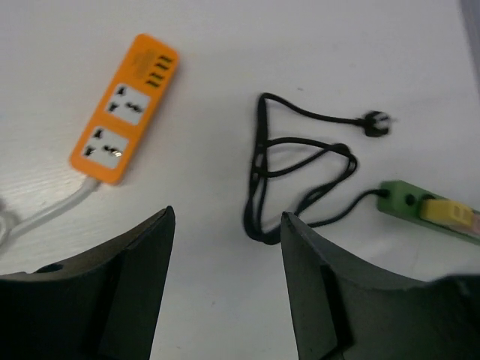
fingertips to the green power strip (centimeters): 34.7
